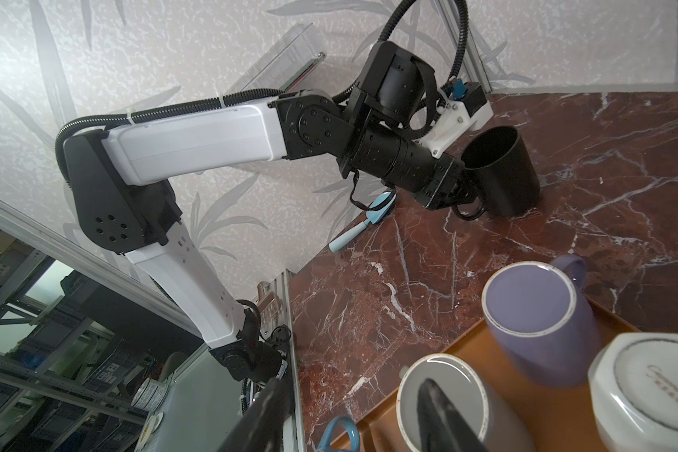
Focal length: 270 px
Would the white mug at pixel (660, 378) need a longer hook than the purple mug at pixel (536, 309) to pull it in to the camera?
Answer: no
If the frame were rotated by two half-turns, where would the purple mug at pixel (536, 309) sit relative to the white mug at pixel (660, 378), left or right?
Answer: left
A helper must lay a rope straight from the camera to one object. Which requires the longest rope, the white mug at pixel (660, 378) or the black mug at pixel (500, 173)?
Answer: the black mug
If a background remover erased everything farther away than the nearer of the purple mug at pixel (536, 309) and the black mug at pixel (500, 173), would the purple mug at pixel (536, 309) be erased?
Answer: no
